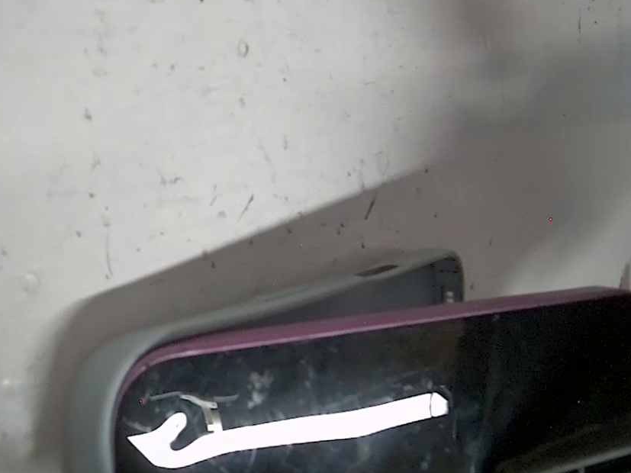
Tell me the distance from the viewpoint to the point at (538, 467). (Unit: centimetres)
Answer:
13.7 cm.
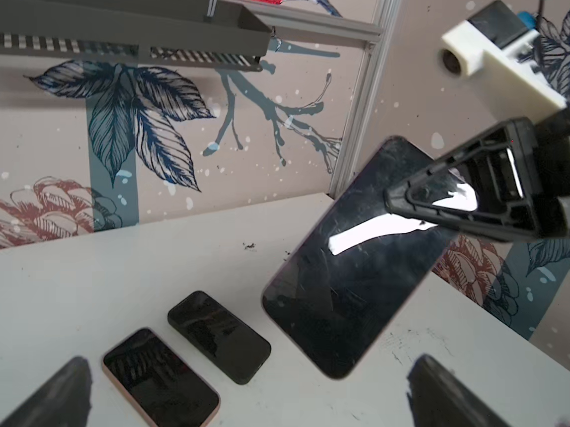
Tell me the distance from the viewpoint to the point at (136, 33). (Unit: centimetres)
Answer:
38.4 cm.
